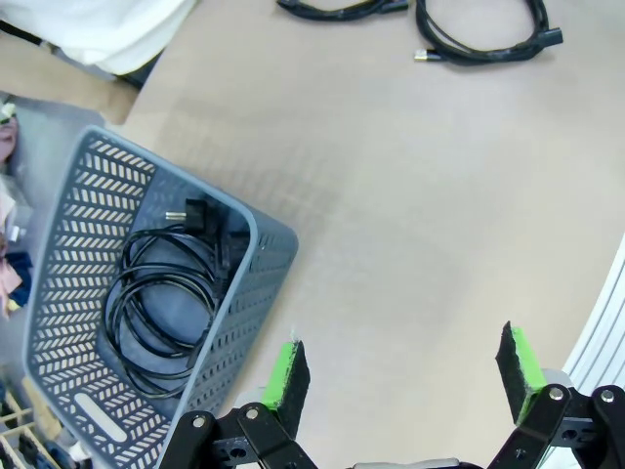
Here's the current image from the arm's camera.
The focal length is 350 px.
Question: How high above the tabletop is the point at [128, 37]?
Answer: 29 millimeters.

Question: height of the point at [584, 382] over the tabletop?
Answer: 0 millimeters.

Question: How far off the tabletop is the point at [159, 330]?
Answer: 19 millimeters.

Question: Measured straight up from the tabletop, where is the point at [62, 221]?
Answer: 114 millimeters.

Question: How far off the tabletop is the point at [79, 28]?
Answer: 88 millimeters.

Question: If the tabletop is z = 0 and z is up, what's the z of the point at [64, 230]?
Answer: 107 millimeters.

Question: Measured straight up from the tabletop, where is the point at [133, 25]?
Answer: 37 millimeters.

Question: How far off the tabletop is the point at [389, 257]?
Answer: 0 millimeters.

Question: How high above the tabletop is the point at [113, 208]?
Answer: 49 millimeters.

